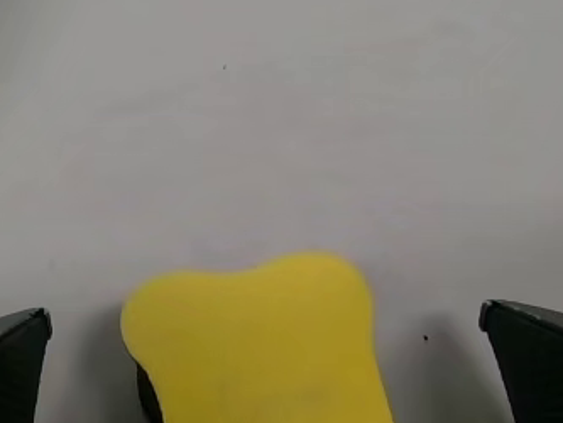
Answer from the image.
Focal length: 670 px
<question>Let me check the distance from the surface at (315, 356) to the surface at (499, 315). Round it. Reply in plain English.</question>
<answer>The actual distance between the surface at (315, 356) and the surface at (499, 315) is close to 0.03 meters.</answer>
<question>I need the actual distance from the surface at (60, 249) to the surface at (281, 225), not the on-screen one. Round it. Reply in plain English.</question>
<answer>Measured in 3D, the distance from the surface at (60, 249) to the surface at (281, 225) is 0.04 meters.</answer>
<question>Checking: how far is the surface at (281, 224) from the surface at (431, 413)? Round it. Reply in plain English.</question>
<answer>distance from the surface at (281, 224) to the surface at (431, 413) is roughly 0.04 meters</answer>
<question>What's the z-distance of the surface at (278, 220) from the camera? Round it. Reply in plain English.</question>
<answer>Relative to the camera, the surface at (278, 220) sits at a depth of 0.13 meters.</answer>
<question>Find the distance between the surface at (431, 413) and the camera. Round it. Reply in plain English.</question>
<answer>The distance between the lens and the surface at (431, 413) is 0.11 meters.</answer>
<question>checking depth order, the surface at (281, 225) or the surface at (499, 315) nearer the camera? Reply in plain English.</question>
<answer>Weighing the surface at (281, 225) against the surface at (499, 315) for camera distance, the nearer is the surface at (499, 315).</answer>
